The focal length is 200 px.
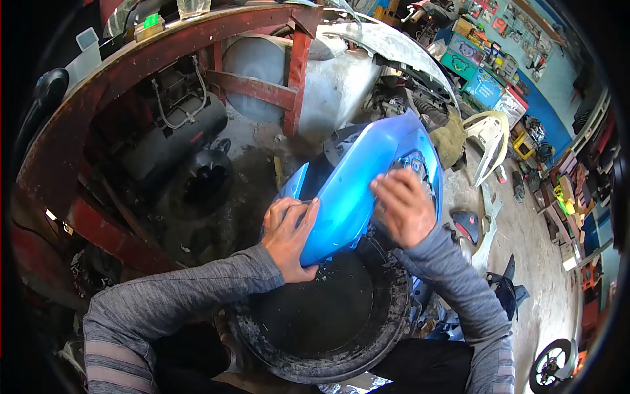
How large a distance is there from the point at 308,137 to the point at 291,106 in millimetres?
192

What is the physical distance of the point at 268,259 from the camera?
0.901 ft

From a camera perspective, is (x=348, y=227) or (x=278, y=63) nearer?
(x=348, y=227)

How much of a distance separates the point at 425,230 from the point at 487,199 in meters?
1.187

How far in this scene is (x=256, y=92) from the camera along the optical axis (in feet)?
2.433

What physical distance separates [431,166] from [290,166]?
2.110 feet

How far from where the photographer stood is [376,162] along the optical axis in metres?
0.324

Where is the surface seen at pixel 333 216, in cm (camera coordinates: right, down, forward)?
(2.4, 2.1, 31.8)

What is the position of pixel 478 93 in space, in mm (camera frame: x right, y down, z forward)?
(1738, -1198, 1427)

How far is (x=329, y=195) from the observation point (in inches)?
12.61

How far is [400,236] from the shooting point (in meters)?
0.273

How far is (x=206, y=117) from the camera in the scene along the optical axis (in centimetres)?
65.4

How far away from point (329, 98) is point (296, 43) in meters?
0.268

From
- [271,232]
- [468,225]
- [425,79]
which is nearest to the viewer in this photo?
[271,232]

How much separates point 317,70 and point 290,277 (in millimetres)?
705

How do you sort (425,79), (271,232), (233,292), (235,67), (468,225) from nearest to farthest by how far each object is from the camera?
(233,292) → (271,232) → (425,79) → (235,67) → (468,225)

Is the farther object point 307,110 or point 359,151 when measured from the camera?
point 307,110

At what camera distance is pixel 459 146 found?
0.500 metres

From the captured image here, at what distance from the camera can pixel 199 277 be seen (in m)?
0.213

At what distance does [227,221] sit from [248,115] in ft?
2.026

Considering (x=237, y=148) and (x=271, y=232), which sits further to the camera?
(x=237, y=148)

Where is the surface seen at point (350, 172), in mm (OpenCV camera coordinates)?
(52, -50, 322)

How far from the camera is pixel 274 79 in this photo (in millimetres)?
745
